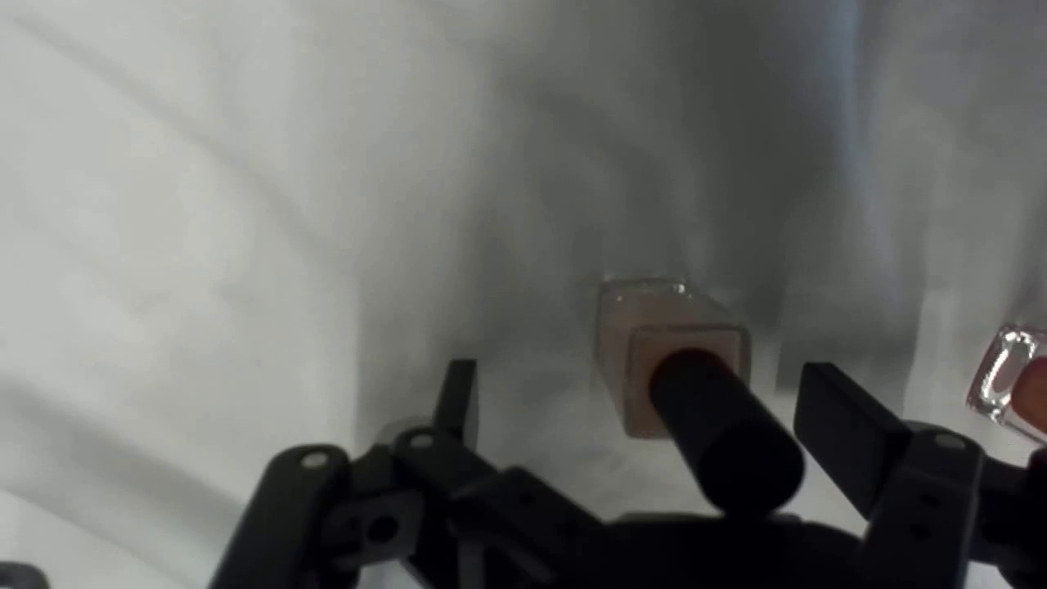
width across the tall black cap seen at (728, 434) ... 16 mm.
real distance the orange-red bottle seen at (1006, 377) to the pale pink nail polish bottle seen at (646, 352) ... 118 mm.
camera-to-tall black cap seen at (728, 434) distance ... 93 mm.
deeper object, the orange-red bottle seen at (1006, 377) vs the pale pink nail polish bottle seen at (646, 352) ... The orange-red bottle.
